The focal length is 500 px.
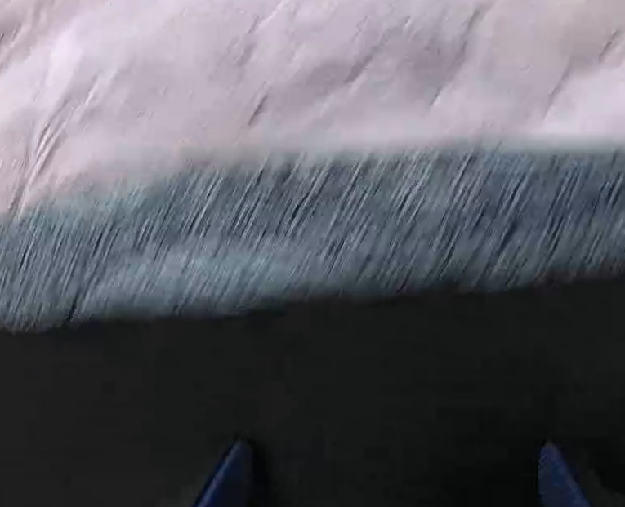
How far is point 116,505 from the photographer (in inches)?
4.86

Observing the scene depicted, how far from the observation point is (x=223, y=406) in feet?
0.411

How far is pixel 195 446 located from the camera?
0.406ft

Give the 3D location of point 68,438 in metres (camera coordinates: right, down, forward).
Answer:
(-0.077, 0.053, 0.132)

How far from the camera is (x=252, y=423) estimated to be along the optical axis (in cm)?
12.3

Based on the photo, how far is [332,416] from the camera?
11.9 centimetres

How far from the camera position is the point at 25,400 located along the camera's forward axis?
5.44 inches

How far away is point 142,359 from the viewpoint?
0.133 metres

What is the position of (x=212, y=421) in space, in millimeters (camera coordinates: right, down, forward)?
(-27, 44, 125)

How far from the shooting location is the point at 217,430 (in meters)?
0.124

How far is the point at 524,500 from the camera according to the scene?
0.337ft

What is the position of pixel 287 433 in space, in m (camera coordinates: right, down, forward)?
(-0.007, 0.045, 0.120)
